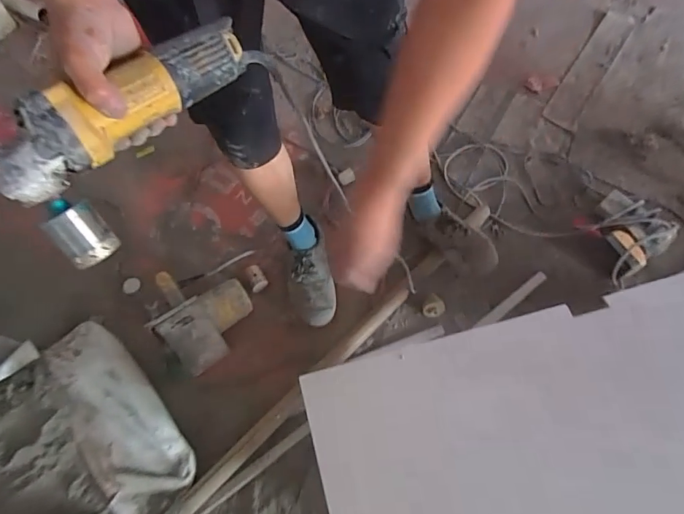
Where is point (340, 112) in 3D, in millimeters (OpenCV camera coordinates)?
(-5, -425, 1306)

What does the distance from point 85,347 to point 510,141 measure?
1190 mm

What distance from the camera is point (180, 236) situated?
44.89 inches

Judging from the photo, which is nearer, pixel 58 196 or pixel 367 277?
pixel 58 196

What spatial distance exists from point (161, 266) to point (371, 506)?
0.800m

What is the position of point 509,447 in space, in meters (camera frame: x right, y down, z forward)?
(0.216, 0.247, 0.572)

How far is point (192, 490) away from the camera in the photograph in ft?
2.752

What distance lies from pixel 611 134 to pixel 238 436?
50.36 inches

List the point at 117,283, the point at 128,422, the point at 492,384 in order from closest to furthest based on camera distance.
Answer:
the point at 492,384 < the point at 128,422 < the point at 117,283

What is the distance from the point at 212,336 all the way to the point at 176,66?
2.090ft

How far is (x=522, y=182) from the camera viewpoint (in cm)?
121.8

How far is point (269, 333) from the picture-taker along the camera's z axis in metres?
1.010

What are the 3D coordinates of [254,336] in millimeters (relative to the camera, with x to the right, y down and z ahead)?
(-199, 181, 1010)

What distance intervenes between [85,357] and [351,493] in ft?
2.110

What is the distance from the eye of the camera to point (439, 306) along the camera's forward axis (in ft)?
3.331

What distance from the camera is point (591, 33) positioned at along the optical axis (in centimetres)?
149.5

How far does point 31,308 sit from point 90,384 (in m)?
0.328

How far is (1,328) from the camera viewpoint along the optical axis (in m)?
1.013

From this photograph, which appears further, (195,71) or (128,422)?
(128,422)

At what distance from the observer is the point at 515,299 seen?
1.052m

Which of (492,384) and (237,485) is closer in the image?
(492,384)

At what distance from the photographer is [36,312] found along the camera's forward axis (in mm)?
1035

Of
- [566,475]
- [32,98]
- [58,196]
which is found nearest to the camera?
[32,98]
